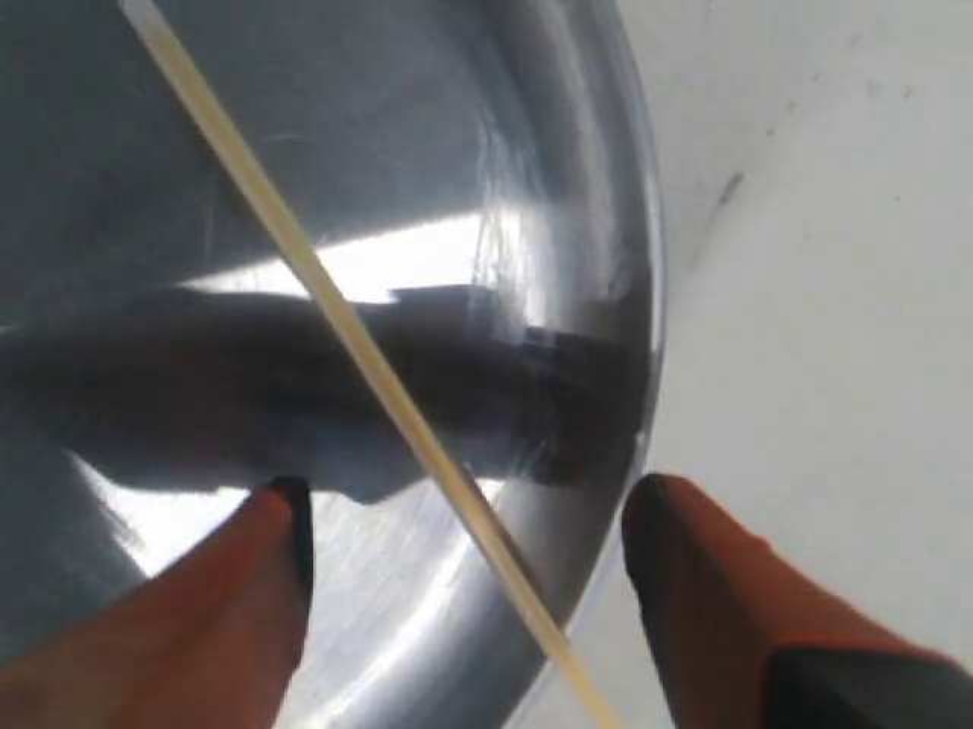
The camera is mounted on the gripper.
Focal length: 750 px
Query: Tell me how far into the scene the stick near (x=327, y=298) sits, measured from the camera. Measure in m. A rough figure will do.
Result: roughly 0.14 metres
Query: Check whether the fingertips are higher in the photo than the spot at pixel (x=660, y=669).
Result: yes
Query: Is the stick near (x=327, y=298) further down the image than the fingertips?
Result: no
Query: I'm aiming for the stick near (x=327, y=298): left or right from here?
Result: left
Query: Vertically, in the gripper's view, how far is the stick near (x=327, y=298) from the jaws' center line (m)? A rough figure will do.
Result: up: 0.03 metres
